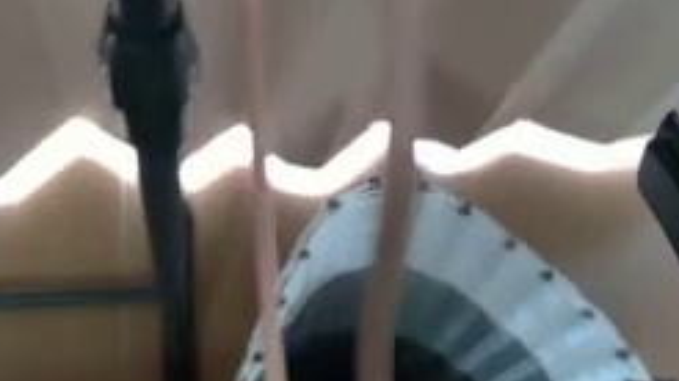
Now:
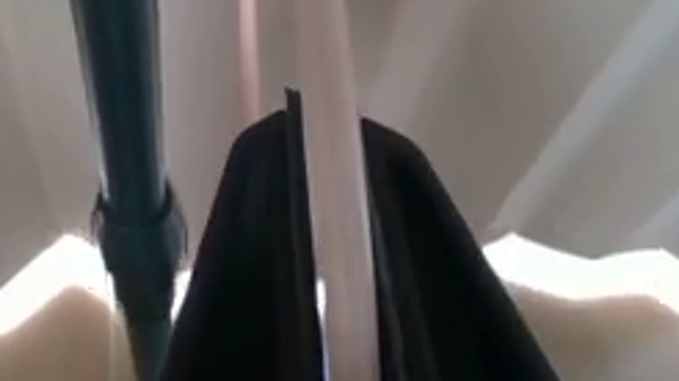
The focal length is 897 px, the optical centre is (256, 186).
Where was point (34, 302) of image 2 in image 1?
[42, 175]
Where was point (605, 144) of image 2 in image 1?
[619, 29]
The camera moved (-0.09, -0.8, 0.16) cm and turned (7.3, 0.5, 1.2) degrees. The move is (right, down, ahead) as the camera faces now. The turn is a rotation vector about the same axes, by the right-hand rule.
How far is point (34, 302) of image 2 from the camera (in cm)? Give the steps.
Same point in image 1: (42, 175)
Lens distortion: small
Corrected for the turn = (42, 175) rotated by (-7.3, -0.5, -1.2) degrees = (33, 294)
Shift in y = 294 − 302 = -8 px, too small to triangulate
Estimated depth ≈ 102.1 cm
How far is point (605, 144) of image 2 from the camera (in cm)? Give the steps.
Same point in image 1: (619, 29)
Lens distortion: small
Corrected for the turn = (619, 29) rotated by (-7.3, -0.5, -1.2) degrees = (603, 138)
Shift in y = 138 − 144 = -6 px, too small to triangulate
Estimated depth ≈ 89.8 cm
